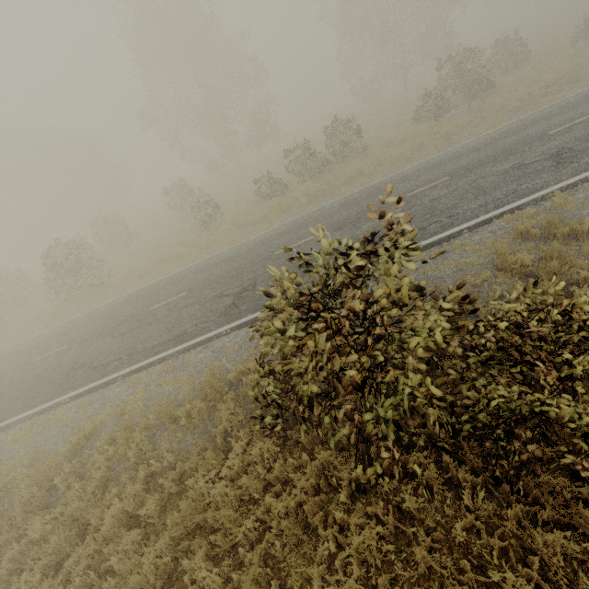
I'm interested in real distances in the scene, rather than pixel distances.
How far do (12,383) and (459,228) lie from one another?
17593 mm

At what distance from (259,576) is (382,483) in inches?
87.7

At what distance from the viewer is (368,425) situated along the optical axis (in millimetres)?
3480

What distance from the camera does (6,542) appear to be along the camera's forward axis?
6047 mm

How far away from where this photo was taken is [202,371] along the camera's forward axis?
8.31 meters

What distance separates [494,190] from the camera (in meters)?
9.69

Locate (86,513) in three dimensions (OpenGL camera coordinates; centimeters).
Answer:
(-411, -431, -580)

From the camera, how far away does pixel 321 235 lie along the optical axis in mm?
4035

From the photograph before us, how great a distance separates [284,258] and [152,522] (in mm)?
8605

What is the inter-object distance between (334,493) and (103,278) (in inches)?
836

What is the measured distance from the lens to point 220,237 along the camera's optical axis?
17891 mm

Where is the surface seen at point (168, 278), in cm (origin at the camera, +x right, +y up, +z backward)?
(-648, 83, -1519)

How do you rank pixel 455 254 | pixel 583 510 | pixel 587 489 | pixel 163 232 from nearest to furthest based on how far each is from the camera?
pixel 583 510 → pixel 587 489 → pixel 455 254 → pixel 163 232

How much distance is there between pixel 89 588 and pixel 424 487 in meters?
5.89

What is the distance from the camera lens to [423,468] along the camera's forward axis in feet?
13.9

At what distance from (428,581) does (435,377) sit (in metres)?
2.87

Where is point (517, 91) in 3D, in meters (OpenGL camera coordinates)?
(13.39, 12.18, -17.67)

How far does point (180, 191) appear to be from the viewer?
2545 centimetres

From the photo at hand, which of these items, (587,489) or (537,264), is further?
(537,264)

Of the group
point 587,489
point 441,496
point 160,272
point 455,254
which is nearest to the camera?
point 587,489

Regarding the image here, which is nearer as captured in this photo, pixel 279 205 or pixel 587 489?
pixel 587 489

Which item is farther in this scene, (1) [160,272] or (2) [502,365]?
(1) [160,272]
